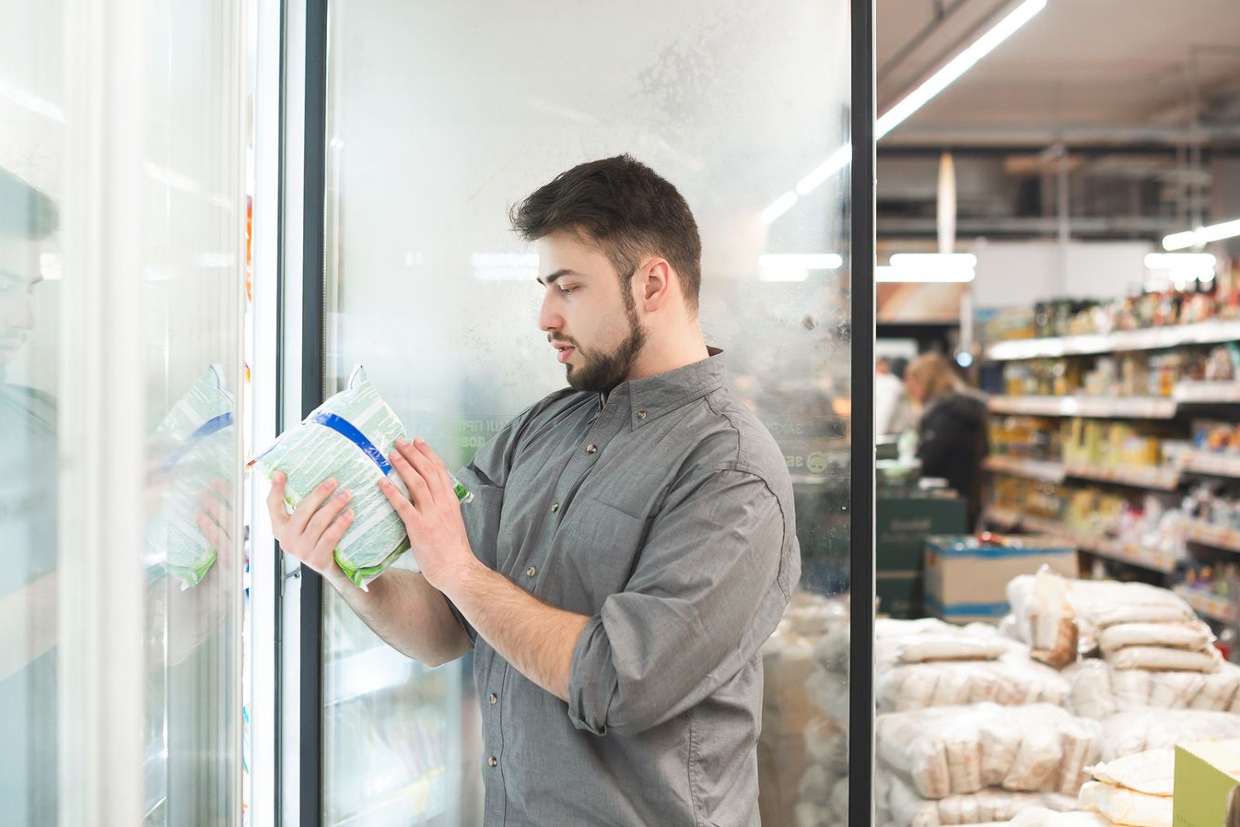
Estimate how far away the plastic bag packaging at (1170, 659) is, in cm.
273.6
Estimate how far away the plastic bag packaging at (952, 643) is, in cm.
279.3
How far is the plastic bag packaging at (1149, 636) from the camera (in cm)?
276.8
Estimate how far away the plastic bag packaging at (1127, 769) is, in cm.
212.5
